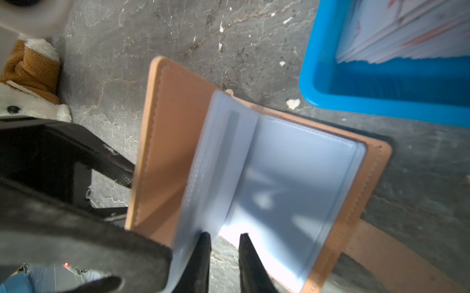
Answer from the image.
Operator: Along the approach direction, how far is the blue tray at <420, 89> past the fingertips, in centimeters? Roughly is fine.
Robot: 2 cm
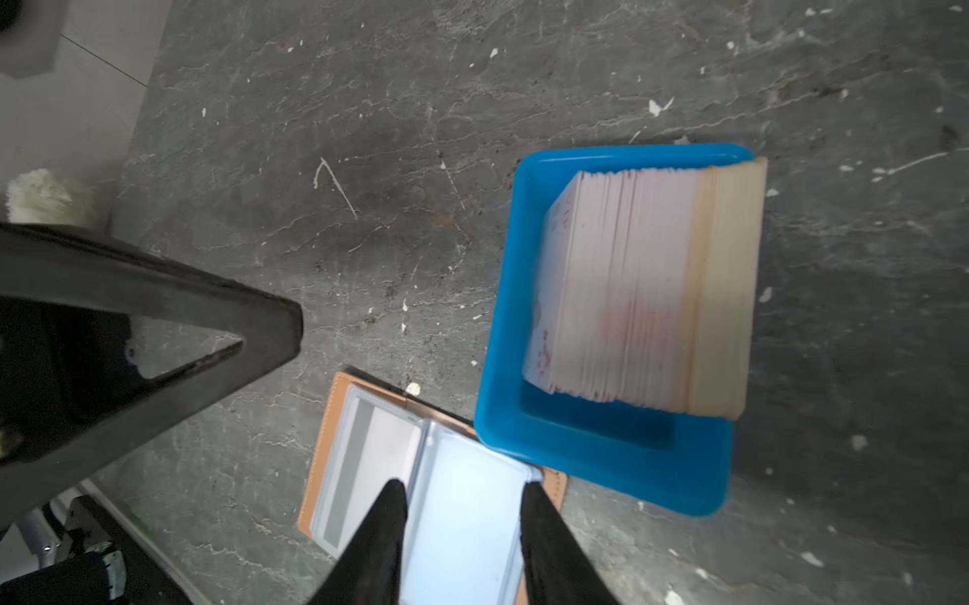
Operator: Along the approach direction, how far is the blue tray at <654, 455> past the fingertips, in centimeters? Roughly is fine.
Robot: 5 cm
